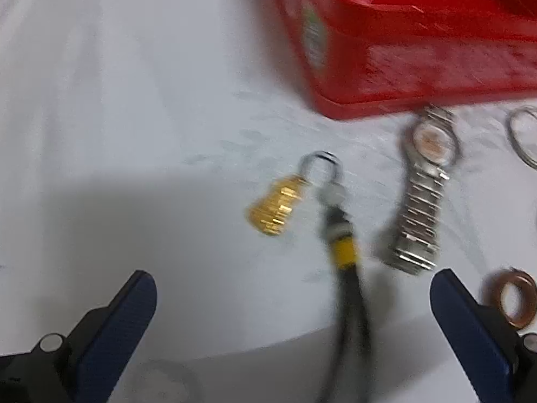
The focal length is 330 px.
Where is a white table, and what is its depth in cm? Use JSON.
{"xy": [76, 97], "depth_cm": 17.5}
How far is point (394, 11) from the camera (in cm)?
11.2
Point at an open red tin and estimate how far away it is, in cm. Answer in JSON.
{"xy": [400, 65], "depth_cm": 14.0}
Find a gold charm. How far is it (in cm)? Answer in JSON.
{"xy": [275, 206], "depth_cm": 14.4}
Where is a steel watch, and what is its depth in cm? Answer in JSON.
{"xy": [422, 195], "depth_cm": 14.9}
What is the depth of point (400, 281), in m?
0.131
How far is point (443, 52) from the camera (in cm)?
13.5
